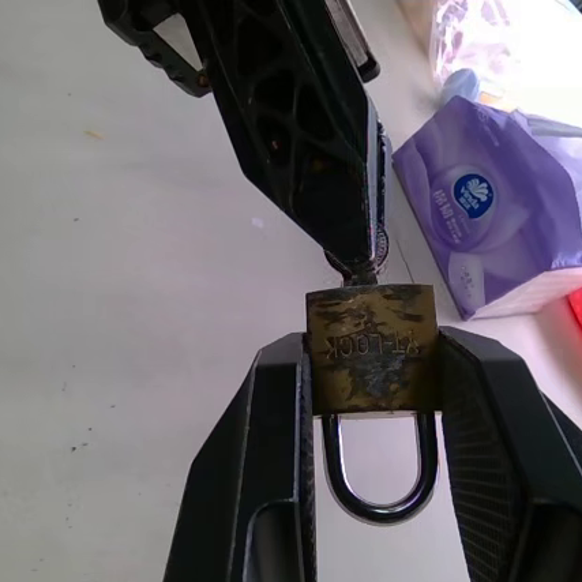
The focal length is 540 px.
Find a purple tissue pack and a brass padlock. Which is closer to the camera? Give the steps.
Purple tissue pack: pixel (494, 201), depth ≈ 32.8 cm
Brass padlock: pixel (372, 334), depth ≈ 9.7 cm
Comparison: 9.7 < 32.8
Closer to the camera: brass padlock
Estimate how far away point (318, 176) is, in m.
0.111
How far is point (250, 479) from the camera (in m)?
0.063
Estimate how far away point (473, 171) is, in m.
0.339
